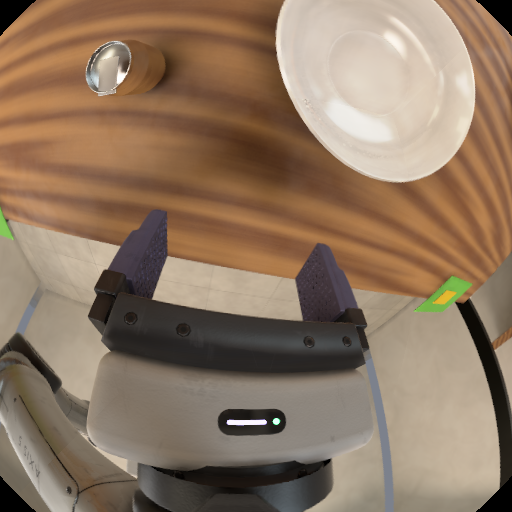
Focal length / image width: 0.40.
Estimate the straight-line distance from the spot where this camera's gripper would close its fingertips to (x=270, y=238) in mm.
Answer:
90

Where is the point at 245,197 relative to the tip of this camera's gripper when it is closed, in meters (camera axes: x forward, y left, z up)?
(0.050, -0.001, 0.049)

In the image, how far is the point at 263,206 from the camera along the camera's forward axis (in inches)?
7.40

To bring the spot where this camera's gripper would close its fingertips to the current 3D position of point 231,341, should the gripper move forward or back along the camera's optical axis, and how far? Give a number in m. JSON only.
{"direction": "back", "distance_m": 0.071}

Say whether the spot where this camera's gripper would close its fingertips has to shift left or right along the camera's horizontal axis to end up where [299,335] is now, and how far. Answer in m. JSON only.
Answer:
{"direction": "right", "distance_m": 0.026}

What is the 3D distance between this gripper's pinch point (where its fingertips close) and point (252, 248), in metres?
0.094

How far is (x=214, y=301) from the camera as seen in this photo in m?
1.645

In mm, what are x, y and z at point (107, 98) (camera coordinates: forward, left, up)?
(101, 124, 132)

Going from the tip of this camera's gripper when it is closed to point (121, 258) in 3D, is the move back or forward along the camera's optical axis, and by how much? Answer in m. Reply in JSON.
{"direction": "back", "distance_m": 0.056}

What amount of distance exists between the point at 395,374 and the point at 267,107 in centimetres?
278.7

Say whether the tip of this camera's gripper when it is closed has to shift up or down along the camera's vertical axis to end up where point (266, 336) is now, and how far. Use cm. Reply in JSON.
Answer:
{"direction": "down", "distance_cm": 3.1}

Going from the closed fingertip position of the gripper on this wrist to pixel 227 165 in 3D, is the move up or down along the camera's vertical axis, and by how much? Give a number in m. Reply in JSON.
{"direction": "up", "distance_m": 0.071}

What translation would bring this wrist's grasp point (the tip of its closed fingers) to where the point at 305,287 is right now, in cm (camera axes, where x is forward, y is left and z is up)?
(0.2, -4.4, -2.6)

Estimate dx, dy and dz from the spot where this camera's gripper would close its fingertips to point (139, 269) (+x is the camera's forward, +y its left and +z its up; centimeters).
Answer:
(-5.2, 4.0, -1.1)

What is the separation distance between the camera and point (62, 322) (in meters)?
1.477

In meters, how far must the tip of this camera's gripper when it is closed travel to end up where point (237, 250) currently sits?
0.096

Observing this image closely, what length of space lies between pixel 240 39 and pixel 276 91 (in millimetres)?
51

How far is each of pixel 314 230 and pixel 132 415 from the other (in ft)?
0.689

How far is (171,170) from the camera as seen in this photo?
0.157m

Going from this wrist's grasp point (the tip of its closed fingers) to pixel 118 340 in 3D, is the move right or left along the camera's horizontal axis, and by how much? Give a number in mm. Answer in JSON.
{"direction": "left", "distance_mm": 30}
